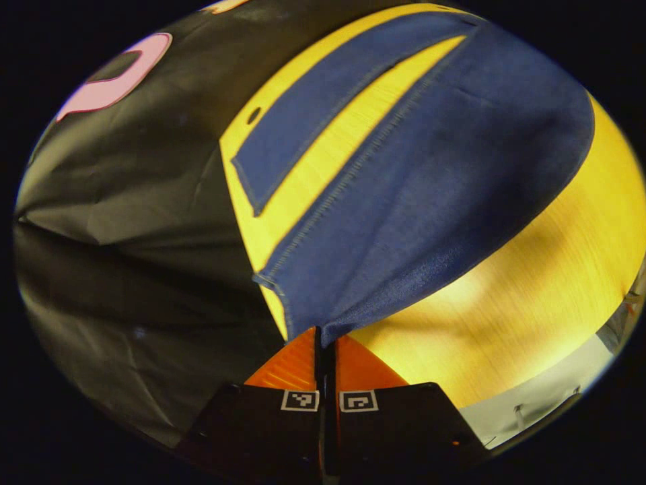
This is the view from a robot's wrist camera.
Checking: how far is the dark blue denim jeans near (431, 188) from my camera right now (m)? 0.148 m.
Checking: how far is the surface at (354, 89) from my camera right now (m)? 0.218 m.
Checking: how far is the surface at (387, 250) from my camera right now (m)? 0.168 m.
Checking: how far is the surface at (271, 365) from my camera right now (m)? 0.090 m.
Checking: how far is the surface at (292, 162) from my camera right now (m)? 0.278 m.
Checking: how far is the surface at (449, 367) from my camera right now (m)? 0.121 m.
